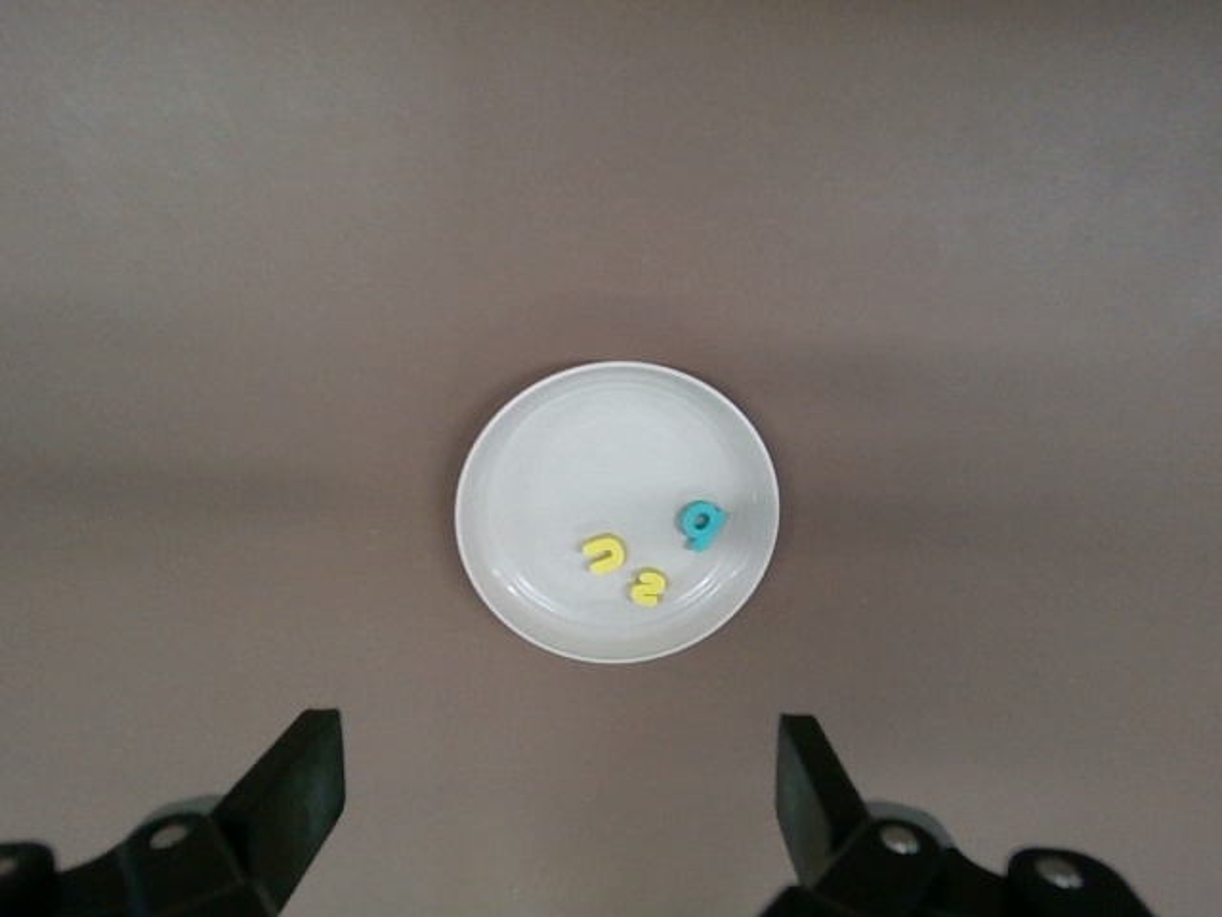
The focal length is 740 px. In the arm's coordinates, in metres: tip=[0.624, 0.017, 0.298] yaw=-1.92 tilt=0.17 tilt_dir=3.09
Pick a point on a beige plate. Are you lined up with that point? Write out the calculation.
Beige plate: at (573, 451)
Where the gripper would land: (566, 423)
Gap right in the picture ≈ 0.003 m
Gap up in the picture ≈ -0.018 m
Picture right, in the arm's axes = (cos(yaw), sin(yaw)) = (cos(-1.92), sin(-1.92)) = (-0.342, -0.940)
Picture up, in the arm's axes = (-sin(yaw), cos(yaw)) = (0.940, -0.342)
Move = gap right × picture right + gap up × picture up = 0.003 × (-0.342, -0.940) + (-0.018) × (0.940, -0.342) = (-0.018, 0.003) m
Goal = tip + move = (0.624, 0.017) + (-0.018, 0.003) = (0.606, 0.020) m
Distance to move = √((-0.018)² + 0.003²) = 0.018 m
Lined up (within 0.02 m)? 0.018 < 0.02, so yes
